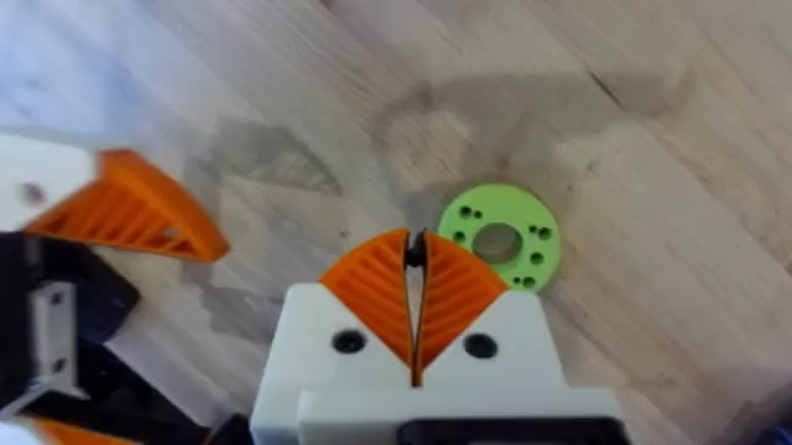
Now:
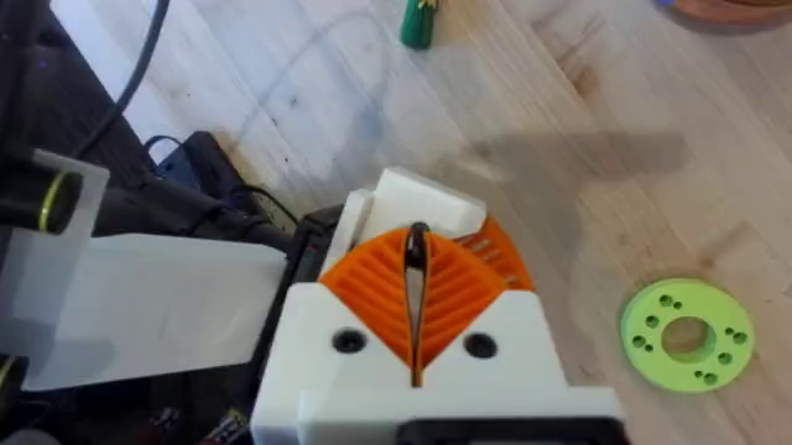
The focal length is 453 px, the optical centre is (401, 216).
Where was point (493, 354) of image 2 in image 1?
on the gripper
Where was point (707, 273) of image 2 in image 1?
[506, 174]
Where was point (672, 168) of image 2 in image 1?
[443, 68]
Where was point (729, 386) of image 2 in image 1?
[551, 285]
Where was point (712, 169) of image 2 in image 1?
[482, 60]
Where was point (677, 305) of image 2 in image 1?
[478, 215]
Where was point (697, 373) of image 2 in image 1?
[516, 280]
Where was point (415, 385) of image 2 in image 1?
on the gripper
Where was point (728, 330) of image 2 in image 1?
[532, 228]
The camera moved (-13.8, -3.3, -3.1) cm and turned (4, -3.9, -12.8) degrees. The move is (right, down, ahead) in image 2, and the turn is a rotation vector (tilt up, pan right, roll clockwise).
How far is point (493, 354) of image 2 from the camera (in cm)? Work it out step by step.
Match in image 1: it moves with the camera, so can't triangulate
Estimated depth ≈ 11.4 cm
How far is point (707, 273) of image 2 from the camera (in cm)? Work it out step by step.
Match in image 1: (506, 174)
Lens distortion: small
Corrected for the turn = (506, 174) rotated by (-4, 3.9, 12.8) degrees = (542, 233)
Disparity in x = 542 - 707 = -165 px
Pixels from centre = 542 - 401 = 141 px
Depth = (focal length * move right - pixels from centre * move ahead) / disparity = (453 * (-13.8) - 141 * (-3.1)) / (-165) = (-6251.4 - (-437.1)) / (-165) = -5814.3 / (-165) = 35.2 cm
